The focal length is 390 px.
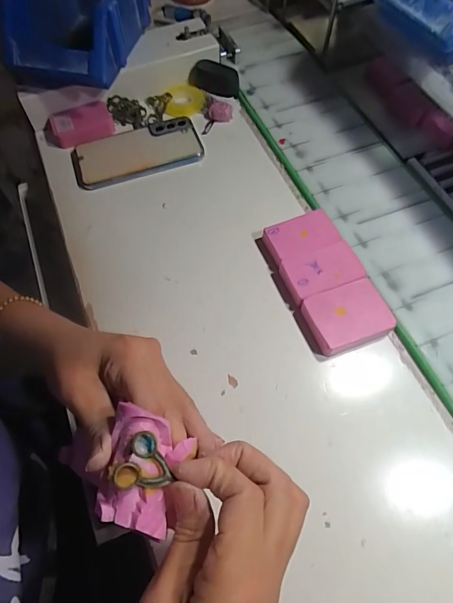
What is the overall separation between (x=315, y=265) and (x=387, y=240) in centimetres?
8.5

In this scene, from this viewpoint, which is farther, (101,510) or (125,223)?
(125,223)

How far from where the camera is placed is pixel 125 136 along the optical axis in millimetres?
481

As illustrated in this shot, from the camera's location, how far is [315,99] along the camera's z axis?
520 millimetres

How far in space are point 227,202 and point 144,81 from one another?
0.203 metres

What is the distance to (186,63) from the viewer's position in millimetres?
510

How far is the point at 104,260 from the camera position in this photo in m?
0.405

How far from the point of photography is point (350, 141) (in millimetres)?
474

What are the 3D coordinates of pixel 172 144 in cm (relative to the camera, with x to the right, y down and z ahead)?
(-6.6, -18.8, 47.3)

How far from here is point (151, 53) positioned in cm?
49.6

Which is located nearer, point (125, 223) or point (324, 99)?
point (125, 223)

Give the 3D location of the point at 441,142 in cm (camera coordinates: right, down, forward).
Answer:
(24.8, -18.3, 47.1)

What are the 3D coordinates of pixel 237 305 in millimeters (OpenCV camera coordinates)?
(11, 4, 386)

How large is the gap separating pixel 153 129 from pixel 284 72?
0.195m

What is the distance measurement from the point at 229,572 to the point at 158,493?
55mm

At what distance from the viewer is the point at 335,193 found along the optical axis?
435mm

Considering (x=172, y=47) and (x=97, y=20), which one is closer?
(x=97, y=20)

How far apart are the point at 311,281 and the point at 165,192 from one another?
0.645 ft

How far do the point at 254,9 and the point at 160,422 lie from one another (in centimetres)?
70.5

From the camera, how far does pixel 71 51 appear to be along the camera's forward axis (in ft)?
1.443

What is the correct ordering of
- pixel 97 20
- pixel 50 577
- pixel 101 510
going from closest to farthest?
pixel 101 510
pixel 50 577
pixel 97 20

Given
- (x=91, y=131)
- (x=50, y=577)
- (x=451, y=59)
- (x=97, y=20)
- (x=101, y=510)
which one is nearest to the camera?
(x=101, y=510)

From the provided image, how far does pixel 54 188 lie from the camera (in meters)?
0.450
